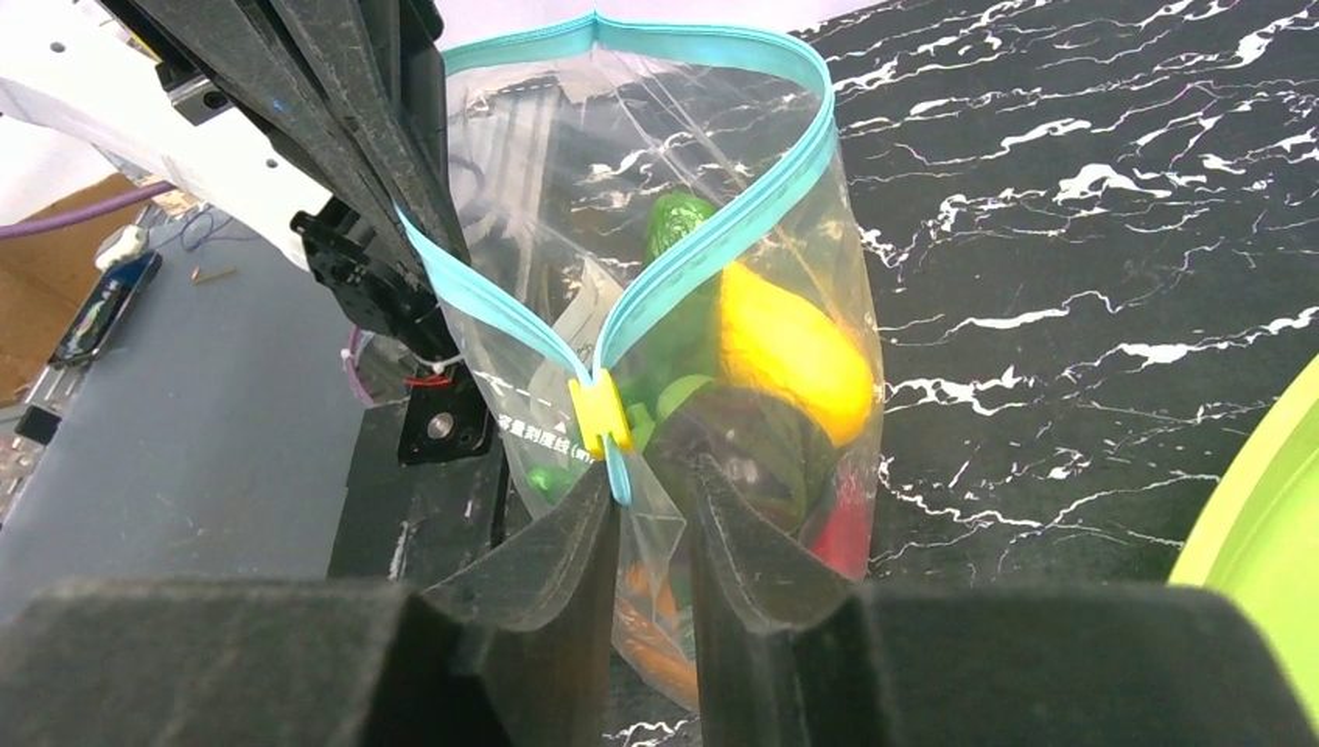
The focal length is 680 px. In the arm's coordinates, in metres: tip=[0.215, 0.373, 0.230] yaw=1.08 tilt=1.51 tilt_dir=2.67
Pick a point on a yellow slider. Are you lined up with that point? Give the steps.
Yellow slider: pixel (598, 417)
Where the gripper would land if lowered straight down: (652, 466)
Offset right in the image ≈ -0.002 m
Offset up in the image ≈ -0.002 m
Image right, in the arm's axes = (cos(yaw), sin(yaw)) = (cos(1.08), sin(1.08)) = (0.471, 0.882)
Image up, in the arm's axes = (-sin(yaw), cos(yaw)) = (-0.882, 0.471)
Move = offset right · image right + offset up · image up = -0.002 · (0.471, 0.882) + (-0.002) · (-0.882, 0.471) = (0.001, -0.003) m
Goal = tip + move = (0.215, 0.373) + (0.001, -0.003) = (0.216, 0.370) m
Length of the move = √(0.001² + (-0.003)²) = 0.003 m
Lined up (within 0.02 m)? 0.003 < 0.02, so yes
